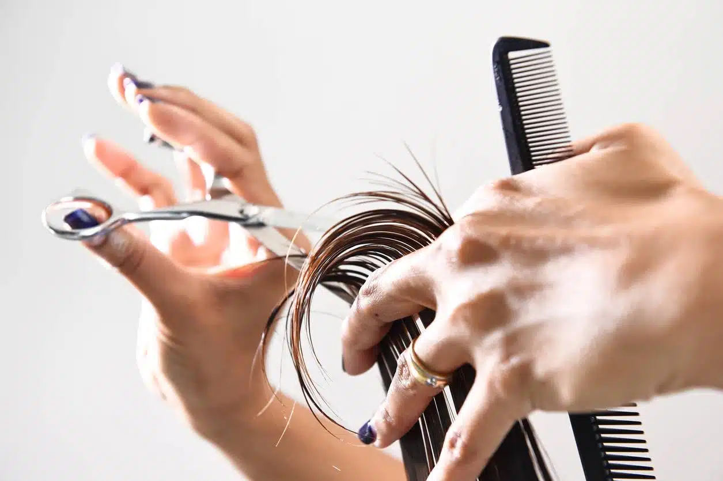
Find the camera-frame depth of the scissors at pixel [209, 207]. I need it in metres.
roughly 0.478 m
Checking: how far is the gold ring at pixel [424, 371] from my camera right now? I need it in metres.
roughly 0.362 m
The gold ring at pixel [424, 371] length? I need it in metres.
roughly 0.018 m
